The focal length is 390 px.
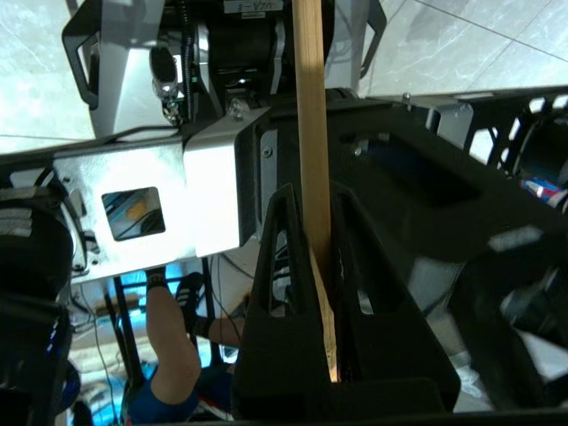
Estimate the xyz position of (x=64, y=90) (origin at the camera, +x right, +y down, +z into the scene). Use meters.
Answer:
(-0.487, -0.270, 0.847)

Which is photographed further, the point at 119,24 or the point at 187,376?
the point at 187,376

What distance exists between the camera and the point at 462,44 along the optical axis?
1.12 m

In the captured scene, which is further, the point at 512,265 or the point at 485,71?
the point at 485,71

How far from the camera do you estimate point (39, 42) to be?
754mm

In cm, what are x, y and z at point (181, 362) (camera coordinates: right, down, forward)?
(-30.4, 43.7, 111.6)

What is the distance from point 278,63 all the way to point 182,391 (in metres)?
0.91

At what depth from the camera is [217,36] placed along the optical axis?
26.13 inches

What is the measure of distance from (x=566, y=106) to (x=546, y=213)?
0.34 metres

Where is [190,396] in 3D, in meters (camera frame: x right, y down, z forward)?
(-0.278, 0.537, 1.115)

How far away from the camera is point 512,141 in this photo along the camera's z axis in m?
0.55

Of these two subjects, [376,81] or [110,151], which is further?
[376,81]

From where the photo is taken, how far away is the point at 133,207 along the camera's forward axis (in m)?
0.38

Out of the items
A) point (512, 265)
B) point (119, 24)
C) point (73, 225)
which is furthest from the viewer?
point (119, 24)

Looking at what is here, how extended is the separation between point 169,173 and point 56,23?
0.59 m

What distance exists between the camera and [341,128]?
40.5cm

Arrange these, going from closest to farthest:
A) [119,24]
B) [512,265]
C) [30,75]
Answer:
1. [512,265]
2. [119,24]
3. [30,75]

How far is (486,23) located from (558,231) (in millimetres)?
1060

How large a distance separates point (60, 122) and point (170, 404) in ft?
2.63

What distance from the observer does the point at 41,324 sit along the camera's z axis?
0.880ft

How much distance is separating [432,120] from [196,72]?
0.46 metres

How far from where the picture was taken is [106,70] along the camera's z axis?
0.62m

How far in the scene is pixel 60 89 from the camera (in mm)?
840
